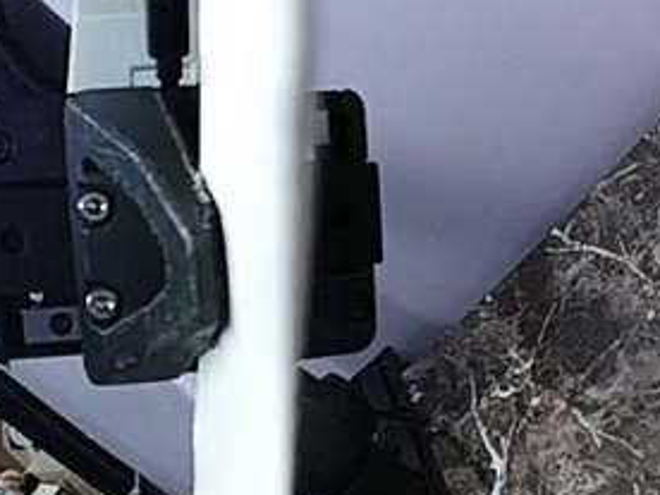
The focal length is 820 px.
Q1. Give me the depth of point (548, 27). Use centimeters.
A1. 70.6

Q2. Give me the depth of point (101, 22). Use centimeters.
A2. 18.9

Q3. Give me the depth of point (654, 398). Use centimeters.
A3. 49.7

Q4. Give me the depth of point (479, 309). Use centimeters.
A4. 72.7

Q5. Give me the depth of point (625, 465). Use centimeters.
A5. 47.8

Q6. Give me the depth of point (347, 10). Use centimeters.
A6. 67.8

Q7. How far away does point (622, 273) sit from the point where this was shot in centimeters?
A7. 60.7

